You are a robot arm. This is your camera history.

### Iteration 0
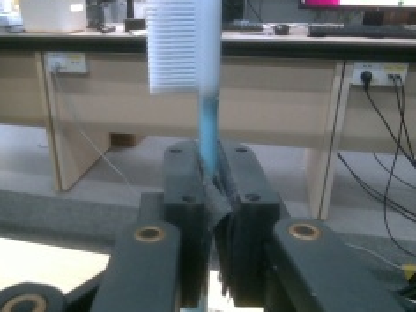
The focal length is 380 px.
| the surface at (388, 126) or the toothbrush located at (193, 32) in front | toothbrush located at (193, 32) |
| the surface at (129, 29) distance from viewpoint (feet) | 5 |
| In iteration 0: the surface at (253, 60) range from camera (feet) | 5 |
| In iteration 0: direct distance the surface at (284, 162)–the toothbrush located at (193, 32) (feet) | 7 |

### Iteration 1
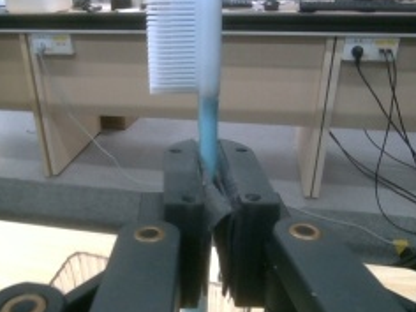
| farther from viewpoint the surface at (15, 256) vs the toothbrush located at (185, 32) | surface at (15, 256) |
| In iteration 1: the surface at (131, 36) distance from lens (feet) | 5 |
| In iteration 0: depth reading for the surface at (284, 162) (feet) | 7 |
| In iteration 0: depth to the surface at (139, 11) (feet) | 6 |
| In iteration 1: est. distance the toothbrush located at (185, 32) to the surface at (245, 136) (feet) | 7 |
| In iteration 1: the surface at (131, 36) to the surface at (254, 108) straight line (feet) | 2 |
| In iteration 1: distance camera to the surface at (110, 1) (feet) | 6 |
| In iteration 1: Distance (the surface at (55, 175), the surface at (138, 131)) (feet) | 2 |
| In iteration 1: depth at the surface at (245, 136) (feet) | 7 |
